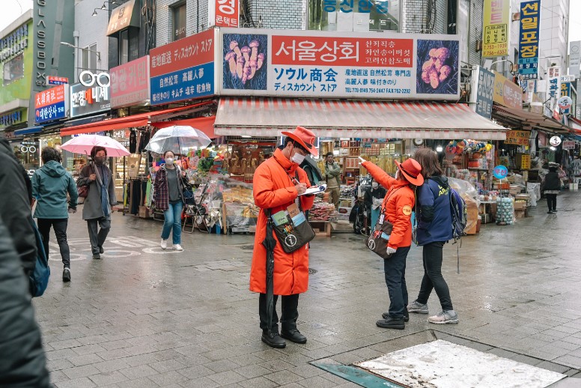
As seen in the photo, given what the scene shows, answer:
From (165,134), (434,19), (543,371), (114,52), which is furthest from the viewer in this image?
(114,52)

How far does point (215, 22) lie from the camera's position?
44.9ft

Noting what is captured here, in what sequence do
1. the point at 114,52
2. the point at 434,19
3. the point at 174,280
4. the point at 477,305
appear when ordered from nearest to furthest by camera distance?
the point at 477,305
the point at 174,280
the point at 434,19
the point at 114,52

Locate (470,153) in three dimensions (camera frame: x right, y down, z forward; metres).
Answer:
(5.22, -1.18, 15.55)

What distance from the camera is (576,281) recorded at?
7.66 m

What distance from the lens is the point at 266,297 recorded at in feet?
15.3

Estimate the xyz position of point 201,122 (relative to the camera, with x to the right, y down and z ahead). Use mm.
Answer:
(-2208, -1779, 13344)

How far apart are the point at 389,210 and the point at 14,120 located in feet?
99.9

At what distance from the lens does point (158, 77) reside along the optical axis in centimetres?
1555

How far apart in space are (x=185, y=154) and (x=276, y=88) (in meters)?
3.26

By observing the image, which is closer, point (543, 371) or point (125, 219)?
point (543, 371)

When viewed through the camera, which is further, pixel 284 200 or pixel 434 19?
pixel 434 19

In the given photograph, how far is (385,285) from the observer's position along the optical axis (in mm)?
7270

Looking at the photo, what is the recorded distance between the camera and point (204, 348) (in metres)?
4.67

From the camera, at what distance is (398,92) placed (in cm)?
1387

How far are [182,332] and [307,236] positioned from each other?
1566mm

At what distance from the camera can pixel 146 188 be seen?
15430mm

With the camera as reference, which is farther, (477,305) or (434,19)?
(434,19)

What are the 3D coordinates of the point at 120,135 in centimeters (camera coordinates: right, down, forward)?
(-619, -215, 1958)

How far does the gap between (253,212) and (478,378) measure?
8.70 metres

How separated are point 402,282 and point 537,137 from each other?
65.2ft

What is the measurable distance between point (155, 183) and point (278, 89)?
202 inches

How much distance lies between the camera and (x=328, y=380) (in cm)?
404
